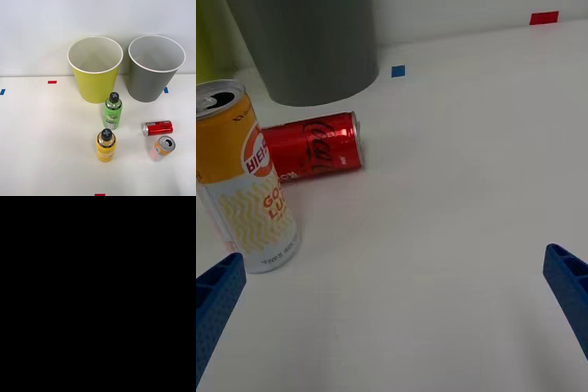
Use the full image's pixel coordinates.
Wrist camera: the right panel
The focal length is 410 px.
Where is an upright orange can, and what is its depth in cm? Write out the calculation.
Pixel: (236, 173)
Opposite edges: (198, 194), (270, 159)
Apparent size = √((270 − 198)² + (194 − 159)²) = 80 px
Actual size ≈ 4.9 cm
Distance from the camera = focal length × actual size / apparent size = 410 × 4.9 / 80 = 25.1 cm
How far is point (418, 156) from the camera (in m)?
0.395
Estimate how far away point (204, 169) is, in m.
0.243
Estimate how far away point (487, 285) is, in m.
0.264
